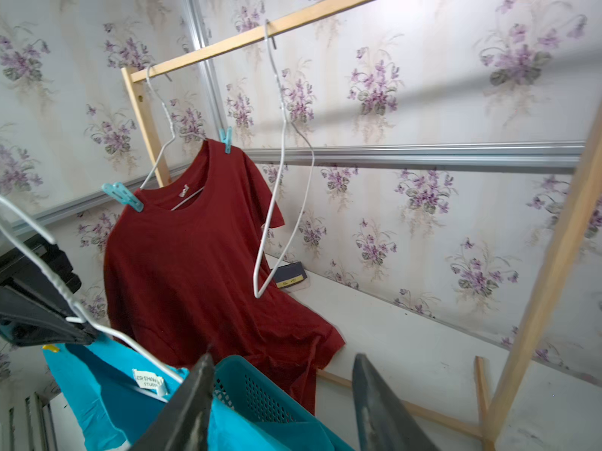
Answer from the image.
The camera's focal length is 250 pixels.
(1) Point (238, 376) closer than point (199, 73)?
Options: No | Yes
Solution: Yes
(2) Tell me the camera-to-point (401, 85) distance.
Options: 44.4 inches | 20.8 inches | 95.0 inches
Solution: 20.8 inches
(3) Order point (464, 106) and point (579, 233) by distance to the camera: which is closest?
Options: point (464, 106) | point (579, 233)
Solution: point (579, 233)
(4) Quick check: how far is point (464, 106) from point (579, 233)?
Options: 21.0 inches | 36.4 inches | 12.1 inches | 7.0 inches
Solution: 12.1 inches
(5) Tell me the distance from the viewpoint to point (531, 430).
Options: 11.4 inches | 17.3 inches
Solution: 17.3 inches
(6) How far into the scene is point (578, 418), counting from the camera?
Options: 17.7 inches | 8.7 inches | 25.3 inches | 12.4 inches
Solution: 17.7 inches
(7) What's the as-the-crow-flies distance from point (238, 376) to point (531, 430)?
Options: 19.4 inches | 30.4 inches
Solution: 19.4 inches
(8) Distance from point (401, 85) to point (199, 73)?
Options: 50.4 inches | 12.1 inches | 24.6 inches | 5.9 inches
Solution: 24.6 inches
